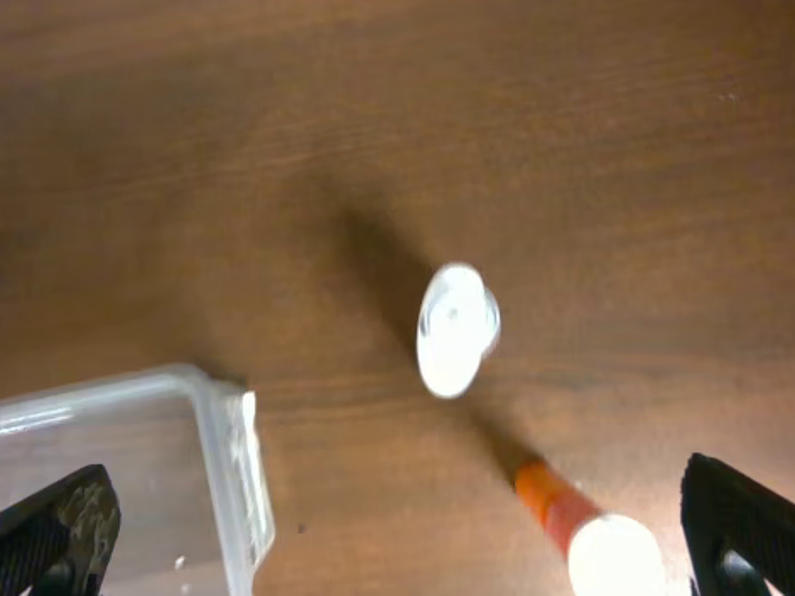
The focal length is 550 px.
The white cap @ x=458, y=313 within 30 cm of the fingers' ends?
Yep

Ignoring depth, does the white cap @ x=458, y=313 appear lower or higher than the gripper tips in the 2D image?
Higher

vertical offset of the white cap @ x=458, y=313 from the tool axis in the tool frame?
Down 2.6 cm

